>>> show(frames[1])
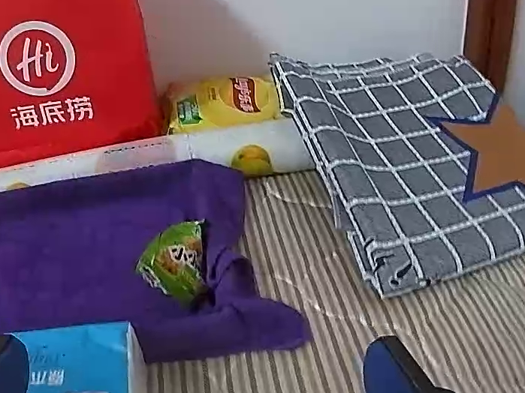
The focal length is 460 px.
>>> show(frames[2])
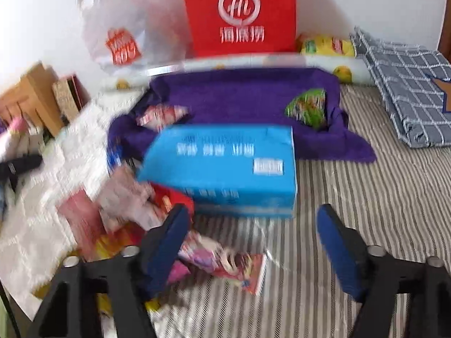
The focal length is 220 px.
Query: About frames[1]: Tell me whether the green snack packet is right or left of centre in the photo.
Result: Left.
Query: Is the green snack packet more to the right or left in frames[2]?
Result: Right.
